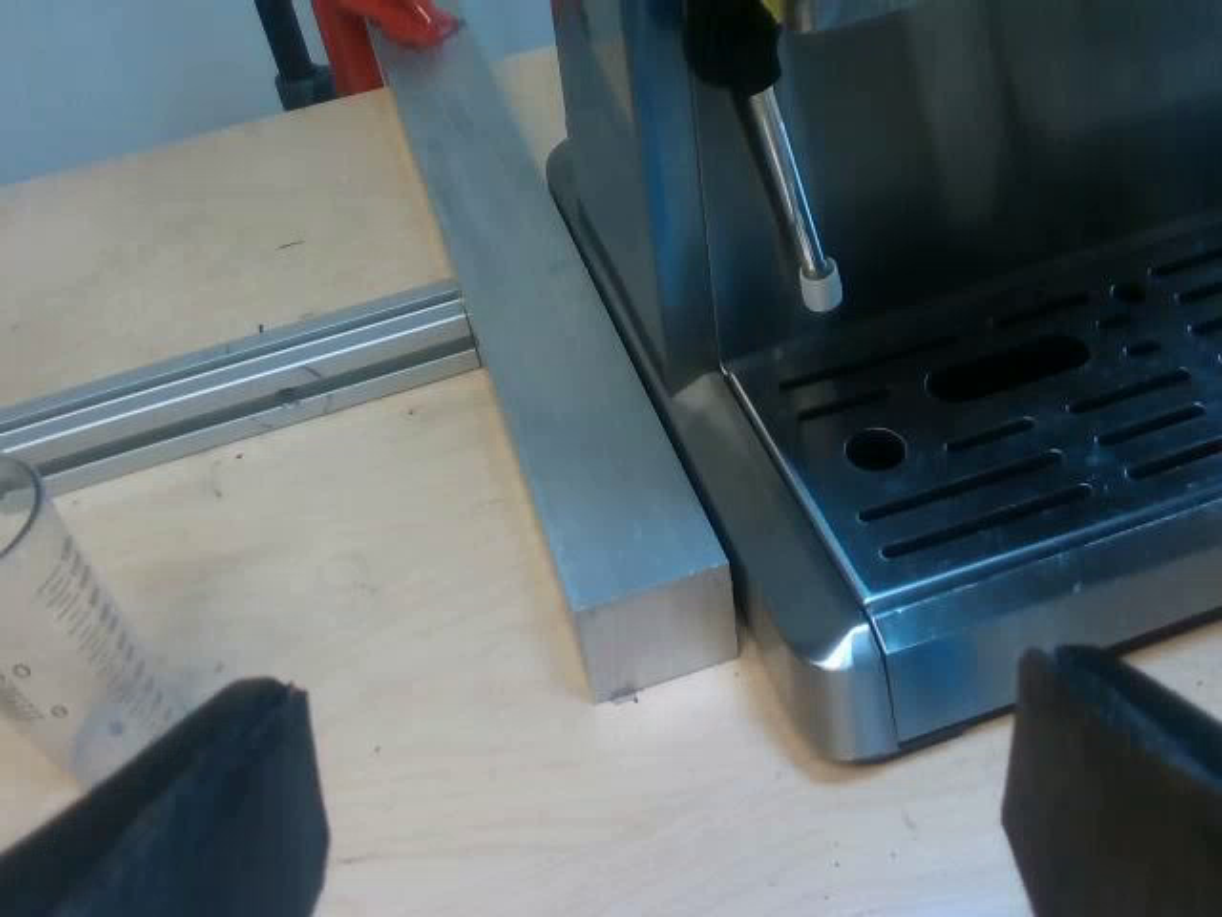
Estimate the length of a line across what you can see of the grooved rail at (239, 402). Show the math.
Physical size ≈ 4.5 cm
Endpoints: (222, 343), (250, 437)
Size in pixels = sqrt((250 - 222)^2 + (437 - 343)^2) = 98 px
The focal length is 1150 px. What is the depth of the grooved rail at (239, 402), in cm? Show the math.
Depth = focal length * physical size / size in pixels = 1150 * 4.5 / 98 = 52.8 cm
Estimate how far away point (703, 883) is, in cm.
33.4
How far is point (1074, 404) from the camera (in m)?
0.364
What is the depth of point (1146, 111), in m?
0.384
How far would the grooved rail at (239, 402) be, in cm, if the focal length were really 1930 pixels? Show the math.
Depth = focal length * physical size / size in pixels = 1930 * 4.5 / 98 = 88.6 cm
